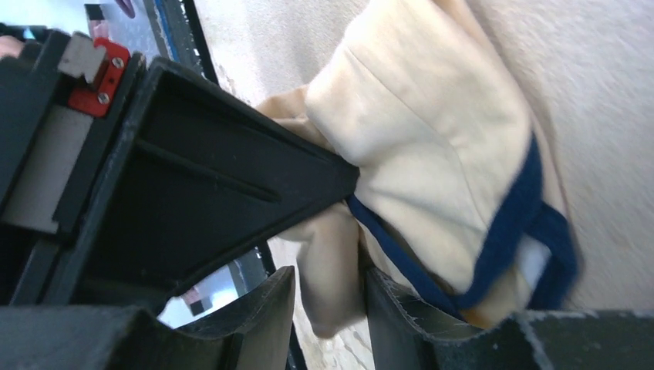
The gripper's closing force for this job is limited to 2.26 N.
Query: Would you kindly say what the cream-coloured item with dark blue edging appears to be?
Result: A piece of cloth or garment
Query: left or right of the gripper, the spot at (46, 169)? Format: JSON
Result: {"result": "left"}
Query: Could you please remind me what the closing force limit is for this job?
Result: The closing force limit is 2.26 N.
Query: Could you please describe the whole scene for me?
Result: A black gripper with a red part near its base is reaching in from the left and touching a bunched cream fabric item with navy edging. The fabric rests on a pale surface, and blurry dark shapes show along the bottom edge. The background at the upper left is out of focus.
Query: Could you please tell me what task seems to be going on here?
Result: Gripping or handling fabric
